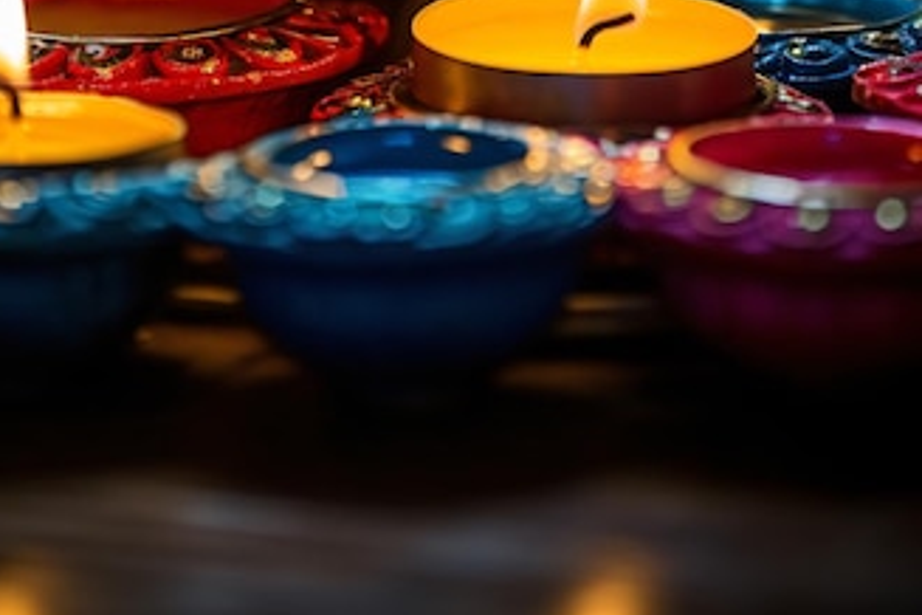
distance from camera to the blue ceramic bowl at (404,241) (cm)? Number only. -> 46.6
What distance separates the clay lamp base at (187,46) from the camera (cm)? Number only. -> 52.0
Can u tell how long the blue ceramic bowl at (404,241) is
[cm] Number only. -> 3.9
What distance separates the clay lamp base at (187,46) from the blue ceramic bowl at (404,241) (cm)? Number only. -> 6.0
